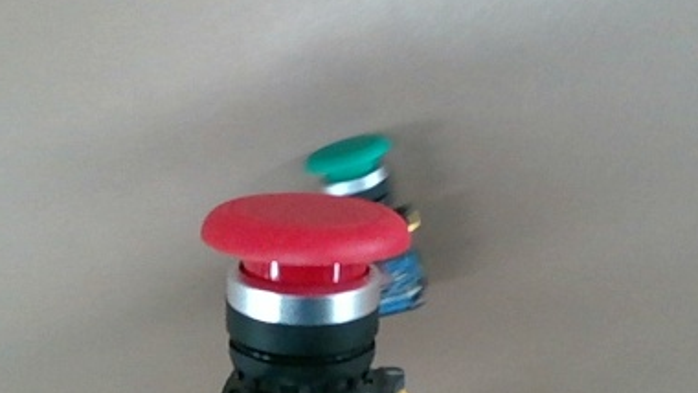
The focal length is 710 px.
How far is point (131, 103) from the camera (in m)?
0.329
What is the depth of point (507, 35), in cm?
31.6
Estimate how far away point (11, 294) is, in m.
0.354
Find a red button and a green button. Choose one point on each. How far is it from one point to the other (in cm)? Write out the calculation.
Red button: at (305, 235), depth ≈ 12.7 cm
Green button: at (351, 158), depth ≈ 30.3 cm
Difference in the image plane ≈ 2.8 cm
Depth difference = 30.3 - 12.7 = 17.6 cm
Total distance = sqrt(difference in the image plane^2 + depth difference^2) = sqrt(2.8^2 + 17.6^2) = 17.8 cm
